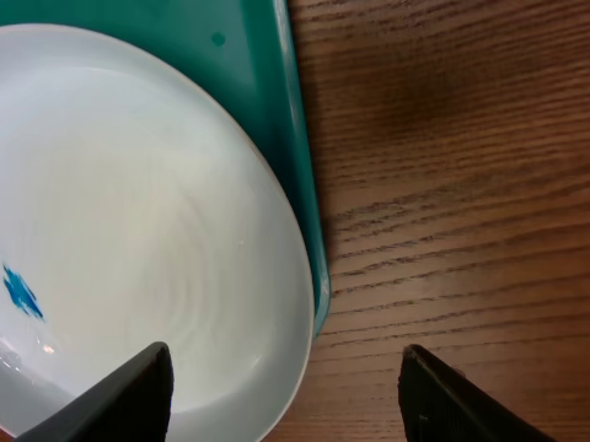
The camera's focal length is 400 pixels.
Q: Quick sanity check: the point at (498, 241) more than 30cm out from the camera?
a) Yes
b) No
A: b)
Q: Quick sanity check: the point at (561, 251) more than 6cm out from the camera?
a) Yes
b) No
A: a)
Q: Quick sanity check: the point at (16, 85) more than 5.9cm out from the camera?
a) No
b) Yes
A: b)
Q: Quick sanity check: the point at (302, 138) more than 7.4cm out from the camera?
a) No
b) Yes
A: b)
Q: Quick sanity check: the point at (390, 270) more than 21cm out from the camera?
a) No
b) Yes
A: a)
